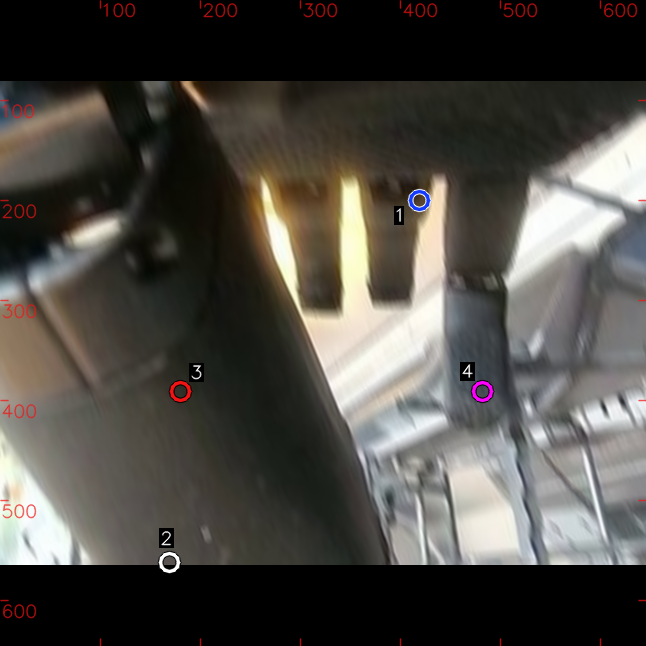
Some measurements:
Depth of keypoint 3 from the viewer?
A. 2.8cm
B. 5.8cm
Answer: B
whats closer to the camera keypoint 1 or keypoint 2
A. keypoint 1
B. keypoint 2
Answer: B
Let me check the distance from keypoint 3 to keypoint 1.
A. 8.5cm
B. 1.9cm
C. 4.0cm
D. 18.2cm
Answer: A
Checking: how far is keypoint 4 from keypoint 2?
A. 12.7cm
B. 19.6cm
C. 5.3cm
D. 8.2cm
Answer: D
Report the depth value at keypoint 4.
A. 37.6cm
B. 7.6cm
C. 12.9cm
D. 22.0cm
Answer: C
